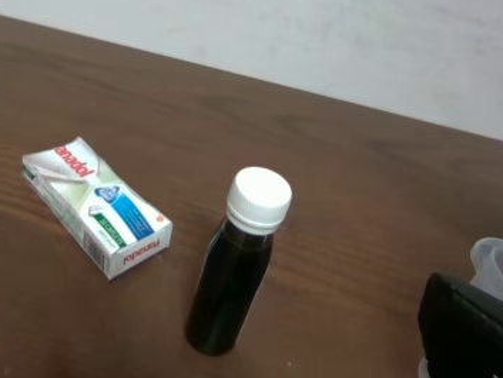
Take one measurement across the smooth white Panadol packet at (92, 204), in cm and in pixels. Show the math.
Physical size ≈ 4.8 cm
Opposite edges: (66, 227), (120, 180)
Size in pixels = √((120 - 66)² + (227 - 180)²) = 72 px
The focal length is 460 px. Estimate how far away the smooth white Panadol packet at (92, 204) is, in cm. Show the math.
Distance = focal length · physical size / size in pixels = 460 · 4.8 / 72 = 30.7 cm
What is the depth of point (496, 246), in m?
0.24
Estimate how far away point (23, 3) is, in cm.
61.3
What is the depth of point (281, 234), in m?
0.37
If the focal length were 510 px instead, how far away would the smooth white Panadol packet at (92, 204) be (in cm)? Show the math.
Distance = focal length · physical size / size in pixels = 510 · 4.8 / 72 = 34.0 cm
